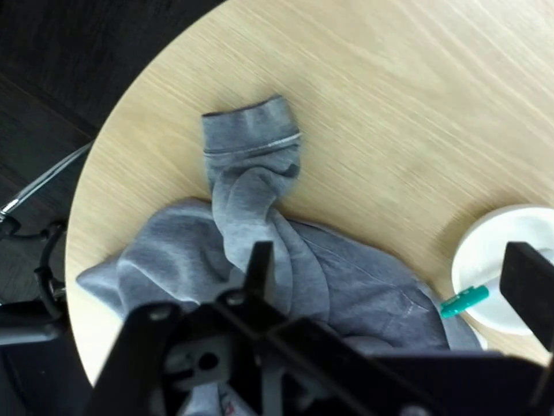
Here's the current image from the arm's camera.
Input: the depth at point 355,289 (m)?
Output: Its depth is about 0.475 metres.
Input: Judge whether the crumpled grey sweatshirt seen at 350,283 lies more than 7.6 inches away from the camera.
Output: Yes.
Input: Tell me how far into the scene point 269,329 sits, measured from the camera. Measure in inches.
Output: Approximately 3.8 inches.
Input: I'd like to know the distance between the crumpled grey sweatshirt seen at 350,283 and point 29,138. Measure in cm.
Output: Roughly 136.1 centimetres in a straight line.
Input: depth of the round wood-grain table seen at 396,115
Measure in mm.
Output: Maybe 409 millimetres.
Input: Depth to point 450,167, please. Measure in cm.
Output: The camera is 41.3 centimetres from point 450,167.
